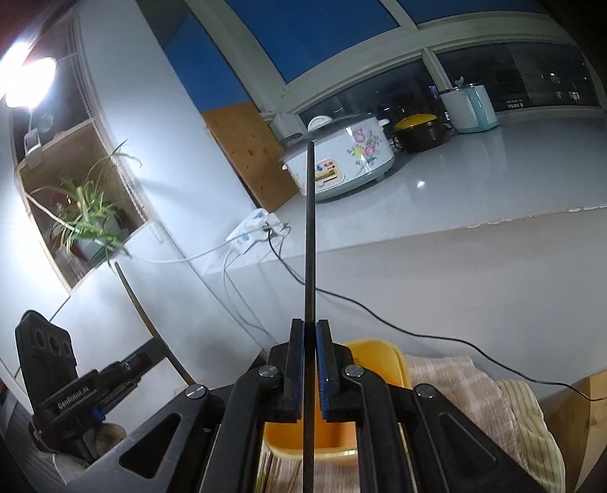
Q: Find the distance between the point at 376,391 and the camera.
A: 0.066 m
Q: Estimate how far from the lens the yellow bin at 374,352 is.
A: 0.217 m
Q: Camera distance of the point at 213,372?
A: 0.581 m
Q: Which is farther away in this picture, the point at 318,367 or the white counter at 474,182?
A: the white counter at 474,182
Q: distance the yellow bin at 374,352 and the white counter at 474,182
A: 0.283 m
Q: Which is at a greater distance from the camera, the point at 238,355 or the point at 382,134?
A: the point at 238,355
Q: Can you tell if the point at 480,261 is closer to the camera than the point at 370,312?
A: yep
